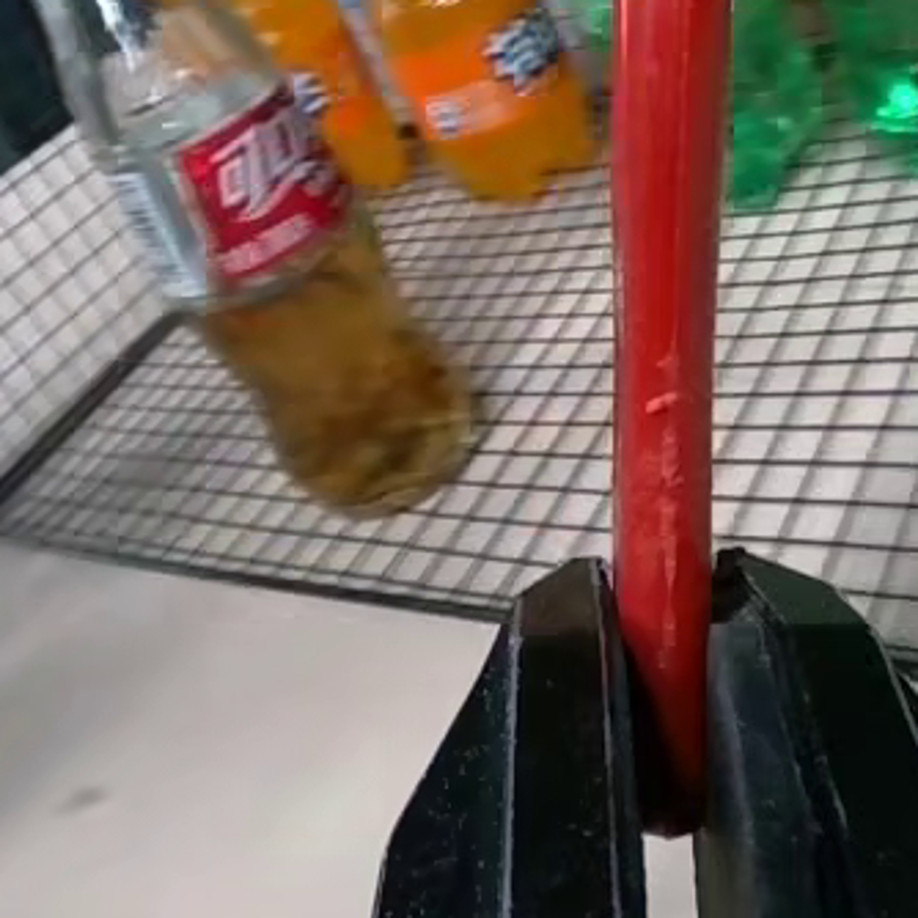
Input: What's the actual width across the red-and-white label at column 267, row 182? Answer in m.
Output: 0.034 meters
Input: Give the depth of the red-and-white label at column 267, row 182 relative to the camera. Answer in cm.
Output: 24.8 centimeters
